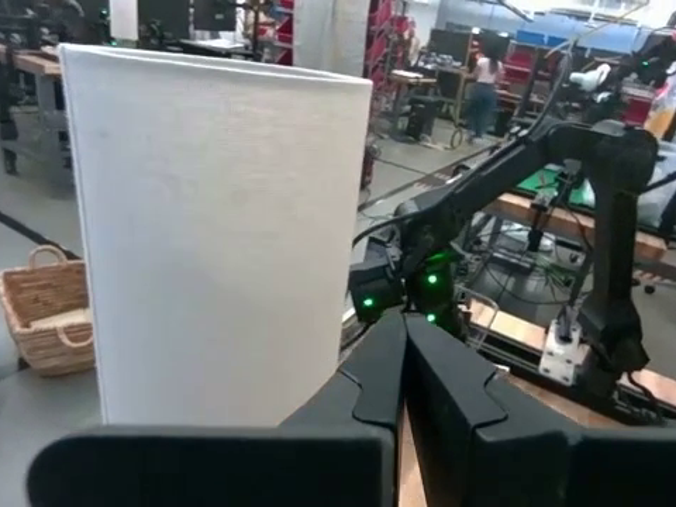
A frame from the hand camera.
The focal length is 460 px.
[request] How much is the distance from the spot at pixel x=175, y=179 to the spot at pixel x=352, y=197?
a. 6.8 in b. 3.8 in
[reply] b
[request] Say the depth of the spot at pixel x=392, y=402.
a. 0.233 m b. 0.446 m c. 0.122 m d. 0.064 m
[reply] d
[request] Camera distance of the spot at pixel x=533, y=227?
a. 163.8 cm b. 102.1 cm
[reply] a
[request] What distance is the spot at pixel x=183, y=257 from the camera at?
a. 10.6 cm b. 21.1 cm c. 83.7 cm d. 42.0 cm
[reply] b
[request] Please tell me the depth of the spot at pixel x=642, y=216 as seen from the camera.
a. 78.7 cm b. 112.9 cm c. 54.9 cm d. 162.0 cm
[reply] d
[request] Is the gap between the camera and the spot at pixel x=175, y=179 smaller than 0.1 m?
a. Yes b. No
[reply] b
